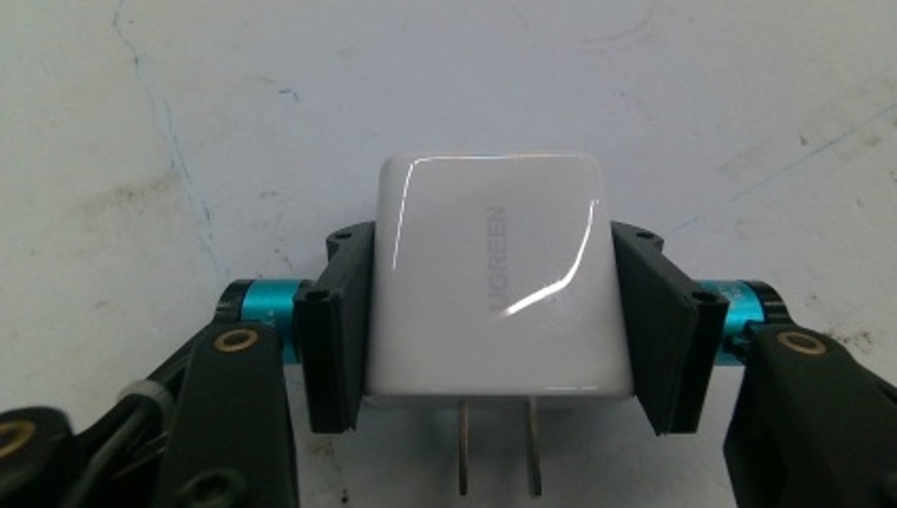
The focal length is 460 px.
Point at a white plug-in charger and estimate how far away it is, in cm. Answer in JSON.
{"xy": [496, 312], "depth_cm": 7.4}
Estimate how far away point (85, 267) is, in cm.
11.6
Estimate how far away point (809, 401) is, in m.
0.055
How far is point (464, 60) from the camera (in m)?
0.141
